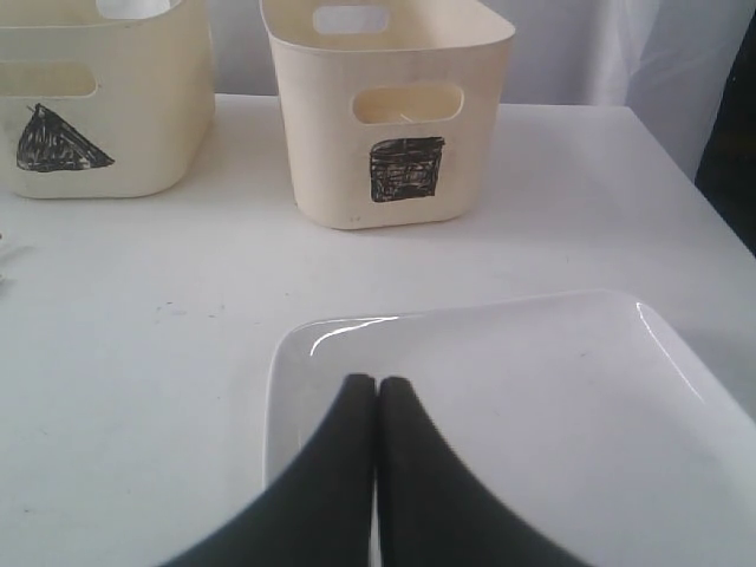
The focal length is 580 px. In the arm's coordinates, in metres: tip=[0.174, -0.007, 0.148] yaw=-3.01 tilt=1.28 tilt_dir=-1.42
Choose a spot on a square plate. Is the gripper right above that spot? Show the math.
Square plate: pixel (573, 401)
Going straight down, the gripper lands: below the image
Gap right in the image ≈ 0.107 m
Gap up in the image ≈ 0.141 m
Image right, in the arm's axes = (cos(yaw), sin(yaw)) = (cos(-3.01), sin(-3.01)) = (-0.991, -0.131)
Image up, in the arm's axes = (-sin(yaw), cos(yaw)) = (0.131, -0.991)
Move = gap right × image right + gap up × image up = 0.107 × (-0.991, -0.131) + 0.141 × (0.131, -0.991) = (-0.088, -0.154) m
Goal = tip + move = (0.174, -0.007) + (-0.088, -0.154) = (0.086, -0.161) m
Length of the move = √((-0.088)² + (-0.154)²) = 0.177 m
Lined up (within 0.02 m)? 0.177 ≥ 0.02, so no
